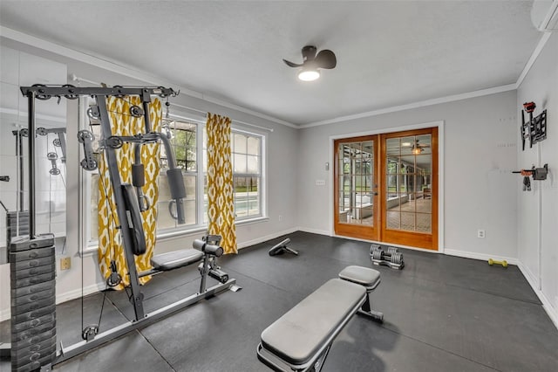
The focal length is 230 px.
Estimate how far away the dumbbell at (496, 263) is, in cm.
326.4
